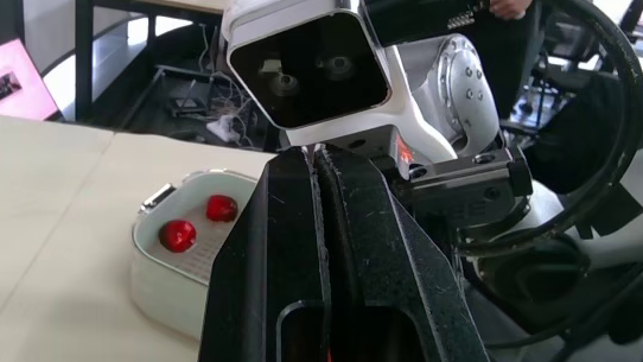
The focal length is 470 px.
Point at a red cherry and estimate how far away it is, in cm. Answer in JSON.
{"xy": [178, 233], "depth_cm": 39.6}
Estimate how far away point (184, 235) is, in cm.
39.8
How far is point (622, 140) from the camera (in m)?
0.13
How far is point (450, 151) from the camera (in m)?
0.16
